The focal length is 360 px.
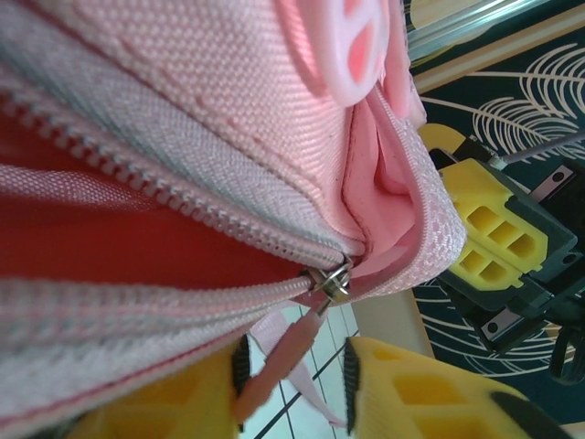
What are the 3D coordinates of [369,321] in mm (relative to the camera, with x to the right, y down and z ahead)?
(156, 197, 715)

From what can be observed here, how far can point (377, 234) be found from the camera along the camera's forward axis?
0.282 feet

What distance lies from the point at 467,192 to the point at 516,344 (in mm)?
100

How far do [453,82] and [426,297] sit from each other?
1.451ft

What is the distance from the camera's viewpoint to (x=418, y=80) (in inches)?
30.08

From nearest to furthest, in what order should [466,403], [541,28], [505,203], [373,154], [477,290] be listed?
[466,403] → [373,154] → [505,203] → [477,290] → [541,28]

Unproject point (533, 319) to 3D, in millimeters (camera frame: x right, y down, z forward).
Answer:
(128, 52, 189)

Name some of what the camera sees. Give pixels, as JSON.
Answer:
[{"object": "zip slider", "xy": [335, 279]}]

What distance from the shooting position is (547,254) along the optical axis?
0.528 ft

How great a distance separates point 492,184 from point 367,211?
0.102 m

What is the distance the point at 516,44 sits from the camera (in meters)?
0.710

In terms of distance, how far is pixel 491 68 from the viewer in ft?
2.367

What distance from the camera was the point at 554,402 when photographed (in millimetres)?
614

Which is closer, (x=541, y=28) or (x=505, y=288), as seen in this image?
(x=505, y=288)

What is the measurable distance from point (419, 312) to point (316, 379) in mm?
402

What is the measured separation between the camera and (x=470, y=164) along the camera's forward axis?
17.4 cm

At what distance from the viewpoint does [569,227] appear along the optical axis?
0.590 feet

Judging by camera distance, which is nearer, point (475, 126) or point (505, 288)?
point (505, 288)
